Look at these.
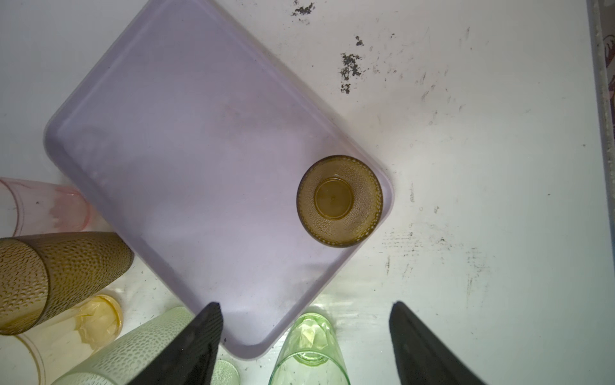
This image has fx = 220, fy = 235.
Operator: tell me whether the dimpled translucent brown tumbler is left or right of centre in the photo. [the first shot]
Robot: left
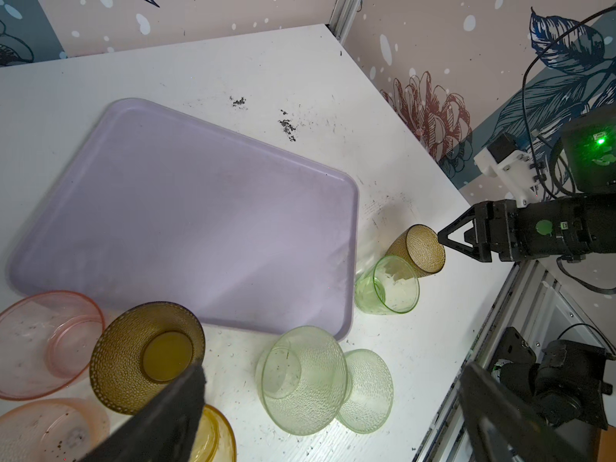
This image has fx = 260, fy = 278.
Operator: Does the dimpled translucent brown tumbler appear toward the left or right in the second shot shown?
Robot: right
